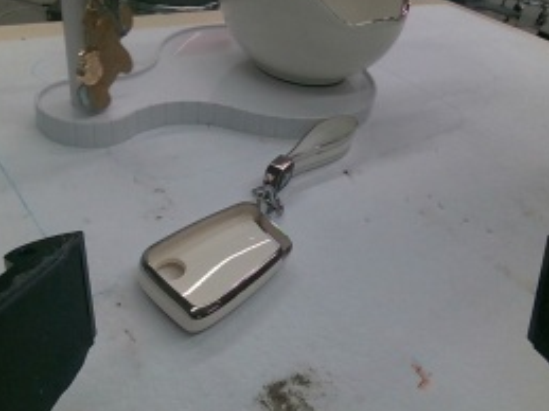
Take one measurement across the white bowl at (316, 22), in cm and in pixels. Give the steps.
Physical size: about 11.7 cm
Edge pixels: (229, 28), (401, 28)
Apparent size = 401 - 229 = 172 px
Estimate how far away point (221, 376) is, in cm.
17.0
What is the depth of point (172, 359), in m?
0.171
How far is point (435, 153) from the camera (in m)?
0.324
